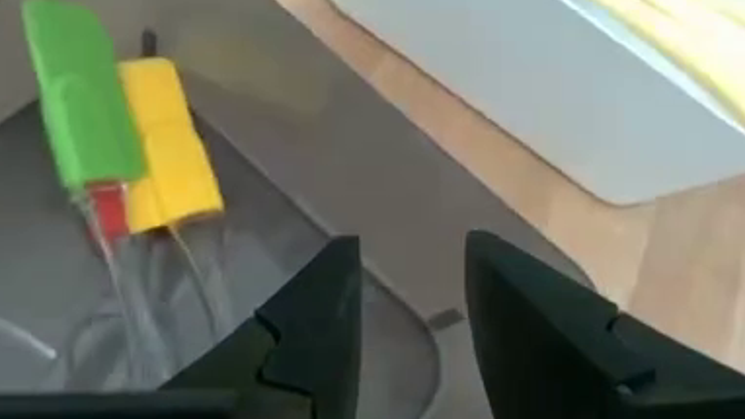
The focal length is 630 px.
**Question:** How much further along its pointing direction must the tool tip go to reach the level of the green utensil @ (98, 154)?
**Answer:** 8.3 centimeters.

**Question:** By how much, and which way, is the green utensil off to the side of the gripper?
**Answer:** 8.7 centimeters to the left.

